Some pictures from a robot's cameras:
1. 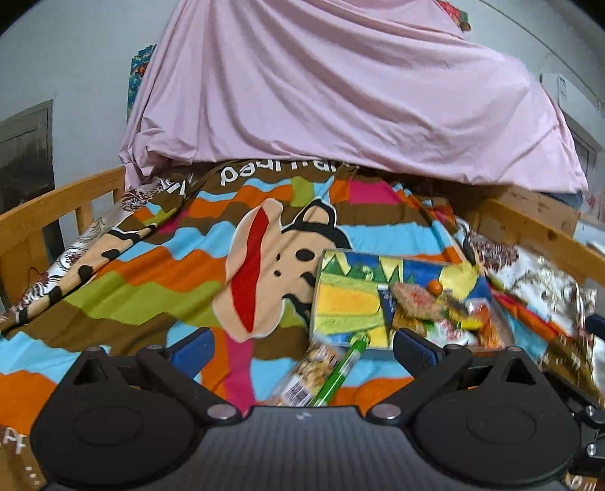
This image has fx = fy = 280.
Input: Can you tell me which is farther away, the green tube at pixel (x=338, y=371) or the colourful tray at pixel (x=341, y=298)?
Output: the colourful tray
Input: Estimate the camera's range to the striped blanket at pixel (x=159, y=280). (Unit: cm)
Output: 37.5cm
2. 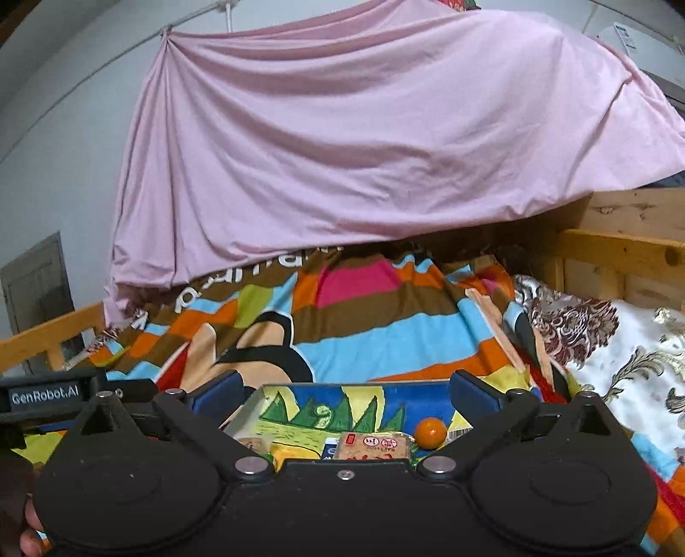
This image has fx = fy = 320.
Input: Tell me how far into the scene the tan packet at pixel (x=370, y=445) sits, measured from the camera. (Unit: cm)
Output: 29.6cm
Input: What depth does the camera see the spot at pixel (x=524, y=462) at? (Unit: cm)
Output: 5.2cm
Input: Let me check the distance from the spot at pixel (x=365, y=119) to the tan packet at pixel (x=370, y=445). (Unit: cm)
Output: 57.8cm
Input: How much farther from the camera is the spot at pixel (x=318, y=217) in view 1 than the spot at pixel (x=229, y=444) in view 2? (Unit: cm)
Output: 56.4cm
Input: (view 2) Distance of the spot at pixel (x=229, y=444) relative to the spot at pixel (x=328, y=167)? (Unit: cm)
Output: 63.7cm
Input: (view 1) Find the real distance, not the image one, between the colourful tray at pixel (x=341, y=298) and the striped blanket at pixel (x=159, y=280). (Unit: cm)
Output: 31.3cm
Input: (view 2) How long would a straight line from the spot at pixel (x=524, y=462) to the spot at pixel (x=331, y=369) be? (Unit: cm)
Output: 41.2cm
